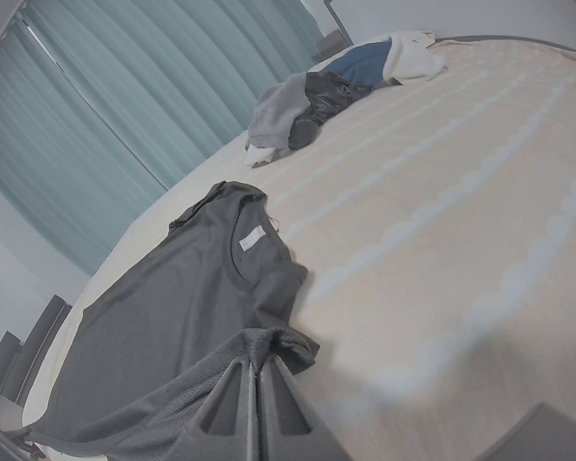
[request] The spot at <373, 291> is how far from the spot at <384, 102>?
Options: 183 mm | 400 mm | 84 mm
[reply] 400 mm
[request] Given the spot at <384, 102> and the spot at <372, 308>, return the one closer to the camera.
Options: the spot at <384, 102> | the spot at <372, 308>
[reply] the spot at <372, 308>
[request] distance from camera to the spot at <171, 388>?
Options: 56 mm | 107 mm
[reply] 107 mm
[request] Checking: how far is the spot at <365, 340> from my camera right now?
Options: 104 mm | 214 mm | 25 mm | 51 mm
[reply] 104 mm
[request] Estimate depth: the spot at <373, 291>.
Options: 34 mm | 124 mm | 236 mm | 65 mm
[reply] 124 mm
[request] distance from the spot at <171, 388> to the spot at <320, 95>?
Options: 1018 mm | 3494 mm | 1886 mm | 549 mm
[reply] 549 mm
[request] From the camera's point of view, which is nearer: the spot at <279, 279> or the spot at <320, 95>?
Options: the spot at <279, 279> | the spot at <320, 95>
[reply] the spot at <279, 279>
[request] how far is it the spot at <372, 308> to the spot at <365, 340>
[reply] 20 mm
